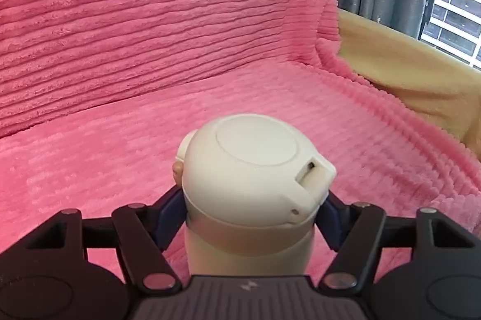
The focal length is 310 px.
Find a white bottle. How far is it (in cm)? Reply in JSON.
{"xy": [255, 182], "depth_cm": 10.8}
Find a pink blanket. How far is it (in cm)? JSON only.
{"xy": [105, 4], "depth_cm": 36.1}
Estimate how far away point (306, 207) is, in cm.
11.0
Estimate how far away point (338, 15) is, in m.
0.69
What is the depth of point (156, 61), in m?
0.47
